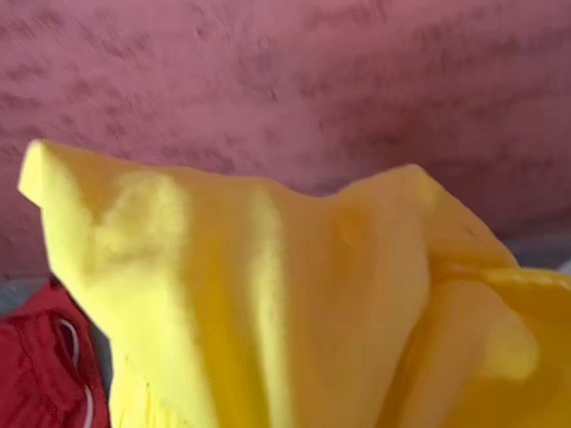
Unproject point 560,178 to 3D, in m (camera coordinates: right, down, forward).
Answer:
(0.284, -0.035, 0.465)

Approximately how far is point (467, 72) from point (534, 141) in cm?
11.0

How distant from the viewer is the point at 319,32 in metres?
0.360

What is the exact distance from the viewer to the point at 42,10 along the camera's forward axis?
1.209ft

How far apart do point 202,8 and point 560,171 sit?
0.377m

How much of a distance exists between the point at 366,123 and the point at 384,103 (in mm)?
28

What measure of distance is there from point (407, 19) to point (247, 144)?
19.5 cm

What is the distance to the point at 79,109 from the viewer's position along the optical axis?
17.76 inches

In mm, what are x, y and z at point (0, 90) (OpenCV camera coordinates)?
(-283, -115, 444)

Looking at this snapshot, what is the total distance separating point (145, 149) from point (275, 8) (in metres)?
0.219

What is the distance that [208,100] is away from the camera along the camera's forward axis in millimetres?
425

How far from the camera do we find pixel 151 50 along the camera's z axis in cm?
38.8

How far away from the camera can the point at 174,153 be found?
1.605 feet

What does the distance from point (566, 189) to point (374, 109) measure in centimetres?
23.4

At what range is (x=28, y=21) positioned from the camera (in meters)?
0.378

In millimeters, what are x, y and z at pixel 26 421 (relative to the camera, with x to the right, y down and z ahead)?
(-334, 250, 568)

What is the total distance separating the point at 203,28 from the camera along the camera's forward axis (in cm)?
36.6

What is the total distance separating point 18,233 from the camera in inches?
26.54
